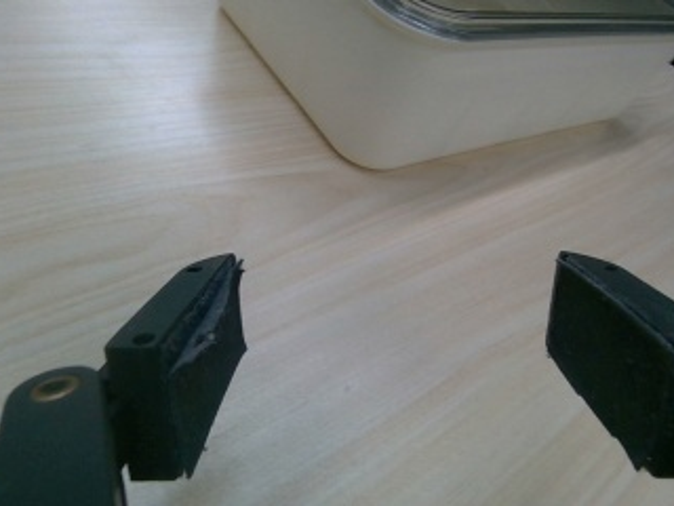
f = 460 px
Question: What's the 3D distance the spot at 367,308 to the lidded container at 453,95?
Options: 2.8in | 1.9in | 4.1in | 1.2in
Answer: 4.1in

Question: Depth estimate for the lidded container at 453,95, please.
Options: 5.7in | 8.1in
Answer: 8.1in

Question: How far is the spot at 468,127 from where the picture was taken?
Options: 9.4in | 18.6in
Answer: 9.4in

